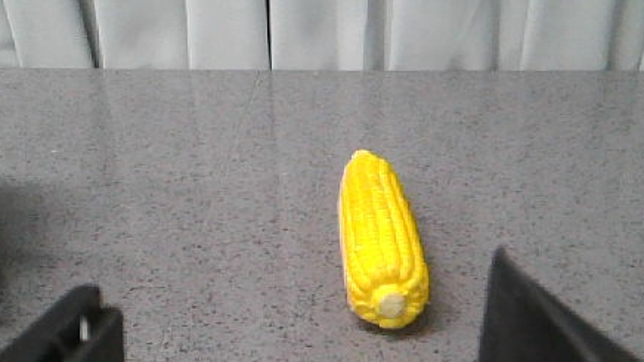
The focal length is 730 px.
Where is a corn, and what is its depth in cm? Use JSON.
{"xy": [381, 251], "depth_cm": 41.0}
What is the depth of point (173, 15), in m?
0.798
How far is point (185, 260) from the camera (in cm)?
48.8
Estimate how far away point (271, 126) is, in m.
0.673
